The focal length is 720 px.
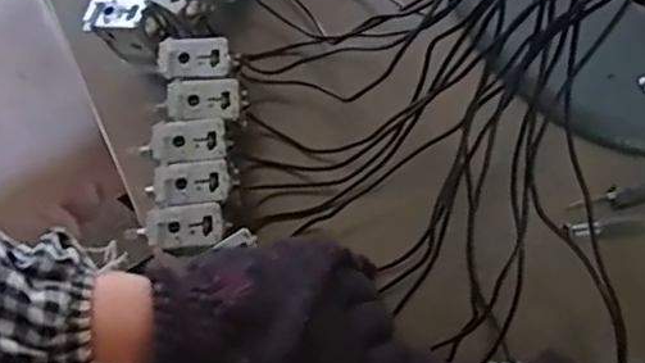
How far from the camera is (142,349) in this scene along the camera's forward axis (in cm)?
30.0

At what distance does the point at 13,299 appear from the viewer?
284 mm

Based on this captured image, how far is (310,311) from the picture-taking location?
0.316 metres

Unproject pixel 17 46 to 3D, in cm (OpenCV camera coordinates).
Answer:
(-32.3, -14.3, 77.9)

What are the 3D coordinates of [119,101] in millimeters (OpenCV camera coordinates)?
(-132, -52, 476)

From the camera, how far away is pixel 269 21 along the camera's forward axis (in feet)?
1.588

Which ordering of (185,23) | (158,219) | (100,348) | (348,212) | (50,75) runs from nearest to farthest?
(100,348) < (158,219) < (185,23) < (348,212) < (50,75)

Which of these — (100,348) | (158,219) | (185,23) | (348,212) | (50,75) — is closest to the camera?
(100,348)

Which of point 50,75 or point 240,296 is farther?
point 50,75

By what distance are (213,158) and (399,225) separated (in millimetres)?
142

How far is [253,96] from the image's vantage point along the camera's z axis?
0.469m

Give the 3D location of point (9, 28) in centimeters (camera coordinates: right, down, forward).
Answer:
(-33.4, -16.3, 78.5)

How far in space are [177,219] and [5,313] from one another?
0.350 feet

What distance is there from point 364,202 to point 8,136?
444 millimetres

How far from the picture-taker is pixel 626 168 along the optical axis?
42.5cm

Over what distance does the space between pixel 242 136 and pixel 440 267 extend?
14.9cm

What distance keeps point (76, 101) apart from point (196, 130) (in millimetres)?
403

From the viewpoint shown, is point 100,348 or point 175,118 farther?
point 175,118

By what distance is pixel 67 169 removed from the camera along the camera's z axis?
28.98 inches

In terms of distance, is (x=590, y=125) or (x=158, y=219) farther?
(x=590, y=125)

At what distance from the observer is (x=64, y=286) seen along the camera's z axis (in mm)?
301

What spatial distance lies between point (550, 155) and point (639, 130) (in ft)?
0.190

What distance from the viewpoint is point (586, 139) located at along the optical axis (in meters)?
0.435
